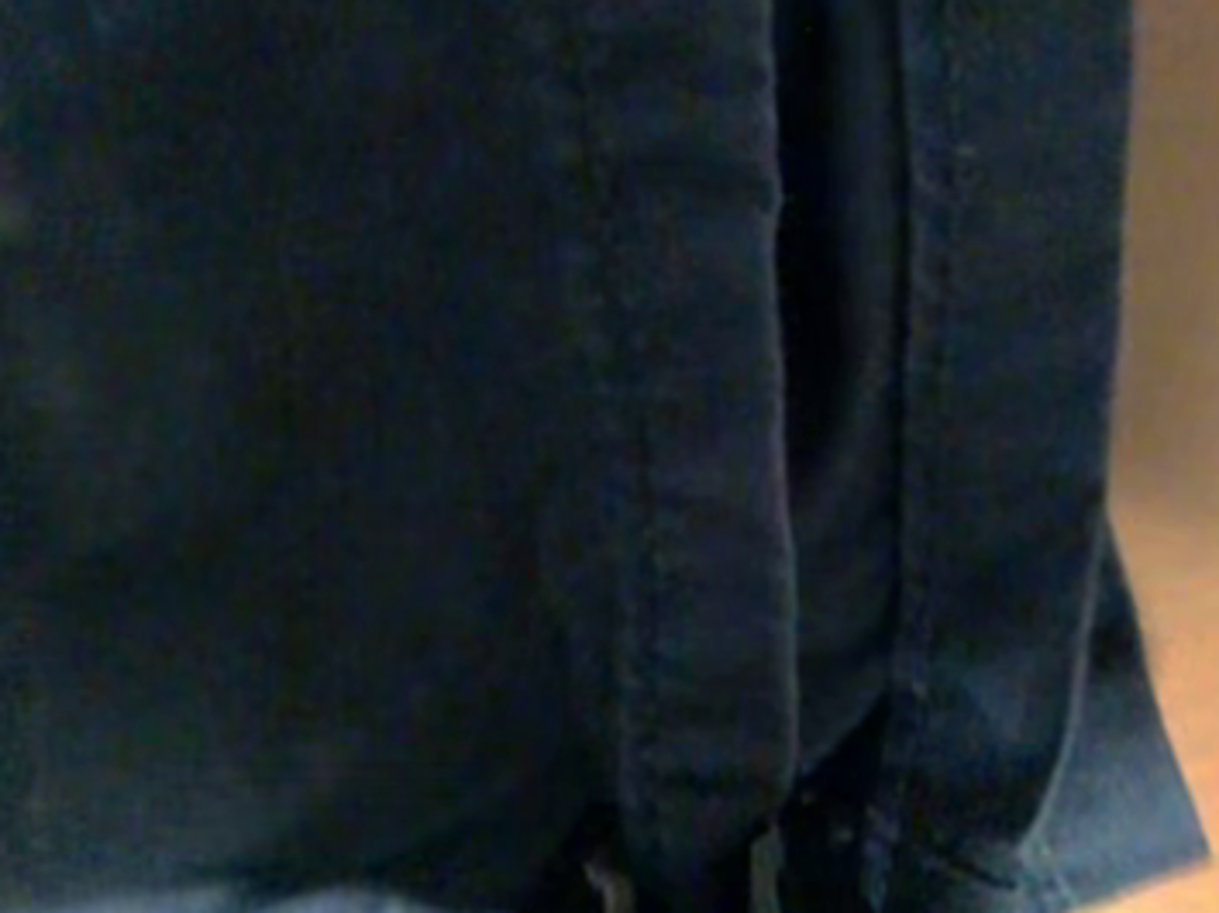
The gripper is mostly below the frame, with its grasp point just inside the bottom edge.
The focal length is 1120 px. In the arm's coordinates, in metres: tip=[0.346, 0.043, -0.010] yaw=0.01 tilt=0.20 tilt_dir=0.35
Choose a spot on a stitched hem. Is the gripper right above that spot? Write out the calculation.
Stitched hem: at (711, 484)
Going straight down, the gripper lands at: (679, 888)
Error right in the image: about 0.003 m
Error up in the image: about 0.034 m
Image right, in the arm's axes = (cos(yaw), sin(yaw)) = (cos(0.01), sin(0.01)) = (1.000, 0.010)
Image up, in the arm's axes = (-sin(yaw), cos(yaw)) = (-0.010, 1.000)
Move = error right * image right + error up * image up = 0.003 * (1.000, 0.010) + 0.034 * (-0.010, 1.000) = (0.003, 0.034) m
Target = tip + move = (0.346, 0.043) + (0.003, 0.034) = (0.349, 0.077) m
Length of the move = sqrt(0.003^2 + 0.034^2) = 0.034 m
Lined up (within 0.02 m)? 0.034 >= 0.02, so no
